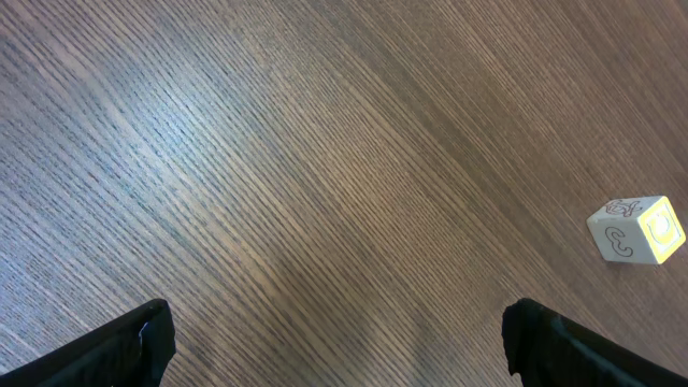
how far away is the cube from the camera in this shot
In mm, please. The camera is separated from the cube by 195 mm.
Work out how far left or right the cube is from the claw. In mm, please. The TCP must translate sideways to align with the cube, by 167 mm right.
